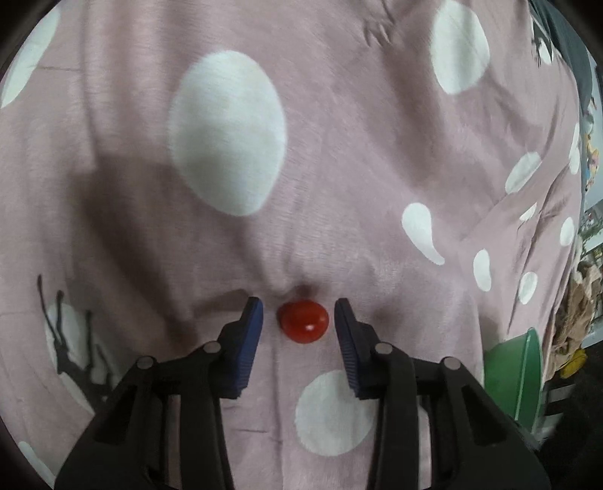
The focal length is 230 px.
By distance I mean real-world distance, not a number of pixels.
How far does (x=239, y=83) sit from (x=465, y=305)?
27.0cm

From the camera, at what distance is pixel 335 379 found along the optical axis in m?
0.147

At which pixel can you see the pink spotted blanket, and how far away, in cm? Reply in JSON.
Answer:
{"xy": [339, 169], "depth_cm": 14.0}

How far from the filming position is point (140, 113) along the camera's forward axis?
0.065 meters

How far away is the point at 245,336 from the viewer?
0.285 feet

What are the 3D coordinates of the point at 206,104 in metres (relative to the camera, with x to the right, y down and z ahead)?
(-0.040, -0.060, 0.077)

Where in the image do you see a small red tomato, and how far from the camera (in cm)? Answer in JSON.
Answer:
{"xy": [303, 321], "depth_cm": 13.4}

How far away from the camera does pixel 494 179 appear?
0.182 meters

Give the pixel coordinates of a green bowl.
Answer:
(512, 377)

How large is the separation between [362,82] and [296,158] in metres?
0.069

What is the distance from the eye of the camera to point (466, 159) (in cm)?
15.7

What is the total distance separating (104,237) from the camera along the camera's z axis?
0.070m

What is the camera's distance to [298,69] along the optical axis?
9.4 centimetres

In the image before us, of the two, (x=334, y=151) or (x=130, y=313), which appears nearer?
(x=130, y=313)

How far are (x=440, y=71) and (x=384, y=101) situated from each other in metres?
0.048

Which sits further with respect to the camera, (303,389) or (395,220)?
(395,220)

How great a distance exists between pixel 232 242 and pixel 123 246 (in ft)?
0.179

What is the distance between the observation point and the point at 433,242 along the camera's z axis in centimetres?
23.0

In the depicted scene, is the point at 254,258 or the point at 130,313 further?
the point at 254,258

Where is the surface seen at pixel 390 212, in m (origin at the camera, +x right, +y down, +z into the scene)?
(0.075, -0.029, 0.185)
